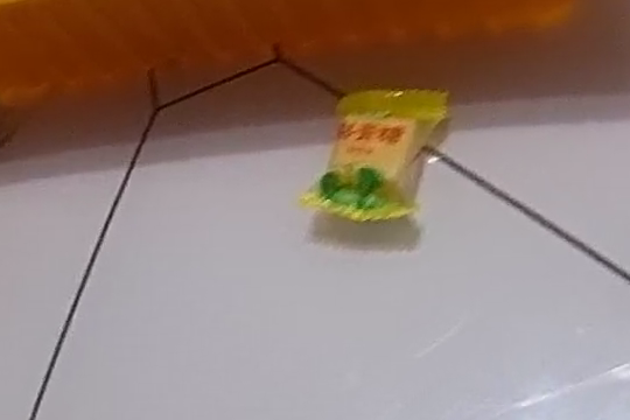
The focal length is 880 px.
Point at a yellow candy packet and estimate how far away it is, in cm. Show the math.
Pixel: (385, 127)
Opposite edges: (336, 136), (420, 164)
Size in pixels = √((420 - 336)² + (164 - 136)²) = 89 px
Real size ≈ 2.5 cm
Depth = focal length × real size / size in pixels = 880 × 2.5 / 89 = 24.7 cm
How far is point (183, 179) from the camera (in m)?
0.27
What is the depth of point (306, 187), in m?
0.26
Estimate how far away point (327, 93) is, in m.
0.27
